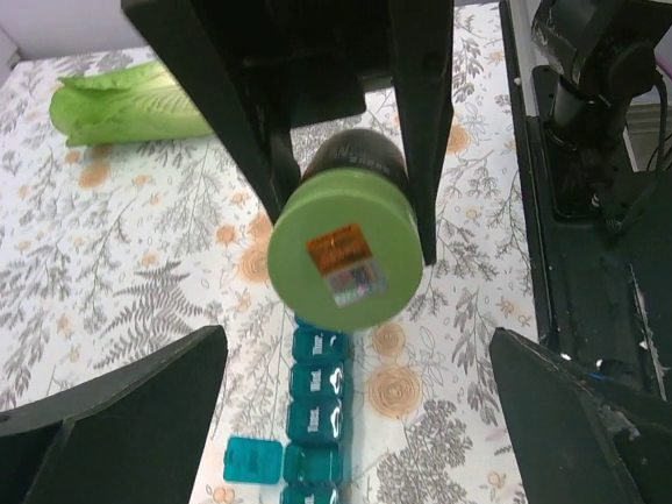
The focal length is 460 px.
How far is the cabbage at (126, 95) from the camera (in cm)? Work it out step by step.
Physical span ≈ 7.5 cm
Endpoints: (122, 69), (133, 141)
Span in pixels = sqrt((133 - 122)^2 + (141 - 69)^2) = 73 px
Depth = focal length * physical span / span in pixels = 460 * 7.5 / 73 = 47.3 cm
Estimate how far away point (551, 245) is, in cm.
37.9
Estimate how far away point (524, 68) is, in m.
0.49
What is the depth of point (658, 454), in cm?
6.4
